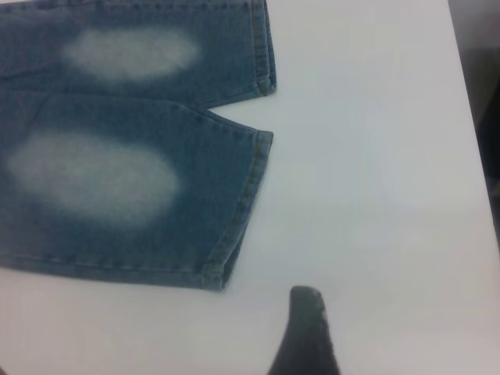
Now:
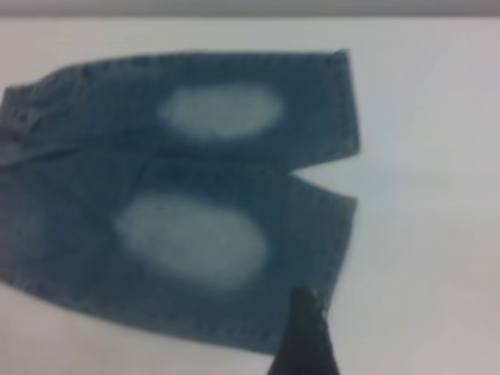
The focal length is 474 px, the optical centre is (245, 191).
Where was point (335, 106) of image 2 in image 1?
[251, 49]
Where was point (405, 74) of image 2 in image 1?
[320, 21]
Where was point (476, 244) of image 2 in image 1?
[387, 171]
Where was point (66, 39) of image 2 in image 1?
out of view
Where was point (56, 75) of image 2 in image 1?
out of view
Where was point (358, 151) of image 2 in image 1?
[274, 90]
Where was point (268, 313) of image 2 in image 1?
[177, 245]
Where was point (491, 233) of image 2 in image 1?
[401, 162]
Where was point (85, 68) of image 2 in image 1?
out of view
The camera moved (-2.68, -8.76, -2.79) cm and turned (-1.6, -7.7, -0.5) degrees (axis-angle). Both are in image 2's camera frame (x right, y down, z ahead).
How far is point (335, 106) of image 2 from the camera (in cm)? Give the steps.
Same point in image 1: (251, 49)
Lens distortion: small
With the camera's turn undone = (251, 49) rotated by (1.6, 7.7, 0.5) degrees = (317, 33)
Parallax in y = 33 - 106 = -73 px
Pixels from centre = 33 - 191 = -158 px
Depth = (focal length · move down - pixels from centre · move ahead) / parallax = (474 · (-8.76) - (-158) · (-2.79)) / (-73) = (-4152.24 - 440.82) / (-73) = -4593.06 / (-73) = 62.9 cm
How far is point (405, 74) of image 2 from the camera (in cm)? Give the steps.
Same point in image 1: (320, 21)
Lens distortion: small
With the camera's turn undone = (320, 21) rotated by (1.6, 7.7, 0.5) degrees = (390, 1)
Parallax in y = 1 - 74 = -73 px
Pixels from centre = 1 - 191 = -190 px
Depth = (focal length · move down - pixels from centre · move ahead) / parallax = (474 · (-8.76) - (-190) · (-2.79)) / (-73) = (-4152.24 - 530.1) / (-73) = -4682.34 / (-73) = 64.1 cm
